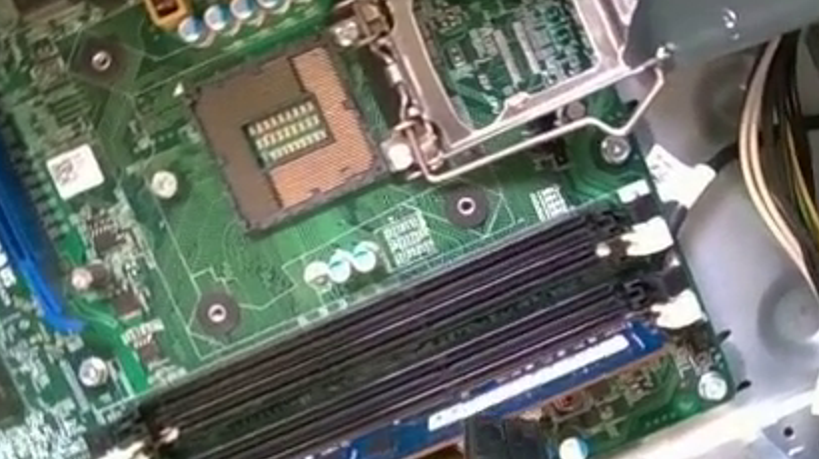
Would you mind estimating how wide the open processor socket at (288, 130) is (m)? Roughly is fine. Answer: Approximately 0.04 metres.
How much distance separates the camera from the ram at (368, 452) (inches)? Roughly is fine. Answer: Approximately 8 inches.
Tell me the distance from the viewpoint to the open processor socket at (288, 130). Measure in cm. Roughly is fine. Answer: Approximately 21 centimetres.
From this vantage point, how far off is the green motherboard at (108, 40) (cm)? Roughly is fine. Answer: Approximately 21 centimetres.
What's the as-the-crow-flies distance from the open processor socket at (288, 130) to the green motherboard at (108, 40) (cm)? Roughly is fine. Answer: Approximately 5 centimetres.
